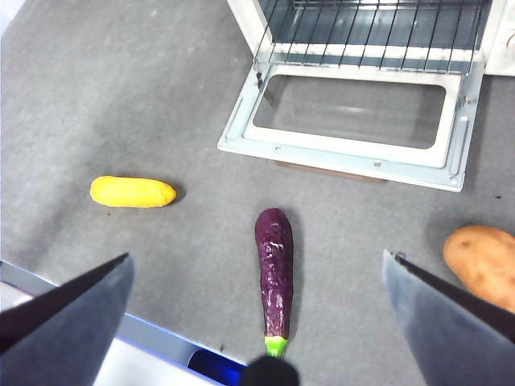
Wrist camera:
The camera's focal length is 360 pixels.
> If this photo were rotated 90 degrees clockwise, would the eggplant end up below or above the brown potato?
Above.
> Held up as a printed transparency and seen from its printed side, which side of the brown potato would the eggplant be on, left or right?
Left.
